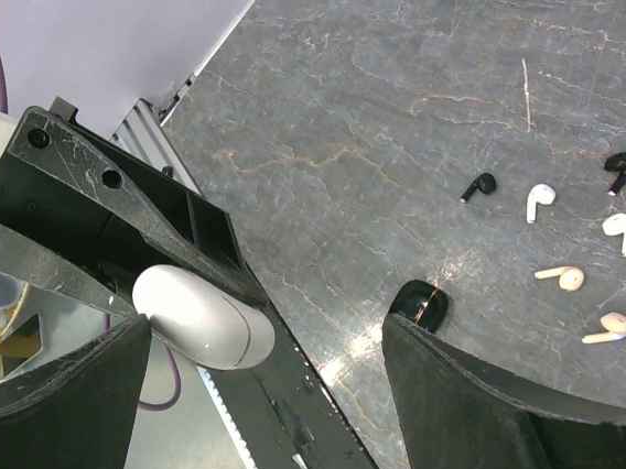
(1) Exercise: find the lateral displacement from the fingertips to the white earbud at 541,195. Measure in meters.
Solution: right: 0.22 meters
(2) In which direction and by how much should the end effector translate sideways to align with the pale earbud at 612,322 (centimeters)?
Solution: right: 25 centimeters
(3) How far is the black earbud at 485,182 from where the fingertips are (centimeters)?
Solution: 30 centimeters
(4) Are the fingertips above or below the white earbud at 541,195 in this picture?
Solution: below
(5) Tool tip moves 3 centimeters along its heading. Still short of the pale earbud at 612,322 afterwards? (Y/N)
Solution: Y
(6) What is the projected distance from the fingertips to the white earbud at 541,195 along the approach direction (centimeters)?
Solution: 18 centimeters
